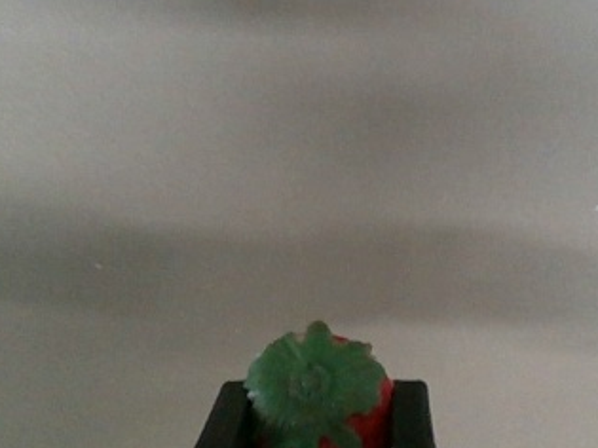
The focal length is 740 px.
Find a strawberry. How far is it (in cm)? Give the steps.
Location: (319, 392)
Endpoints: (257, 420), (392, 396)
Apparent span = √((392 − 257)² + (420 − 396)²) = 137 px
True span ≈ 2.7 cm
Distance = focal length × true span ÷ apparent span = 740 × 2.7 ÷ 137 = 14.6 cm
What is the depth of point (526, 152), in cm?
19.7
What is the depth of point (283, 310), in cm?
22.4
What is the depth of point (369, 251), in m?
0.213
